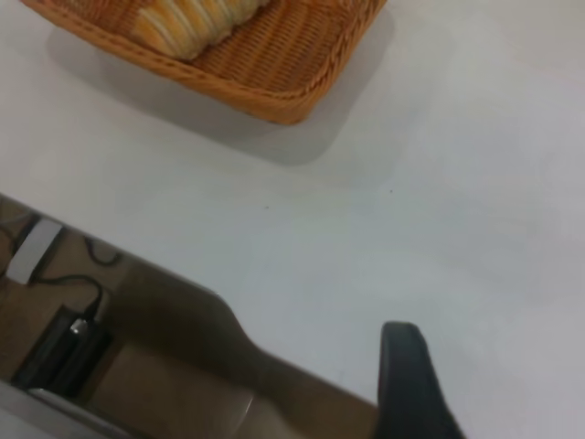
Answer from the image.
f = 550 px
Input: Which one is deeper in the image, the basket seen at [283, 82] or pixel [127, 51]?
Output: the basket seen at [283, 82]
